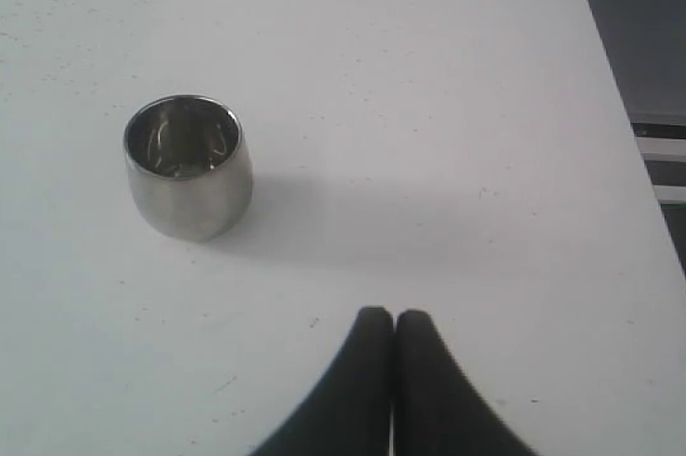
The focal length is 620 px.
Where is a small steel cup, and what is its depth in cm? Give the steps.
Location: (209, 179)
Opposite edges: (170, 96), (206, 239)
Span in pixels = √((206 - 170)² + (239 - 96)²) = 147 px
Actual span ≈ 9.2 cm
Depth = focal length · actual span / span in pixels = 620 · 9.2 / 147 = 38.8 cm
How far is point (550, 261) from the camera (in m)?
0.440
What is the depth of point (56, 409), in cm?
34.7
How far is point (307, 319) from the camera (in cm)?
39.4
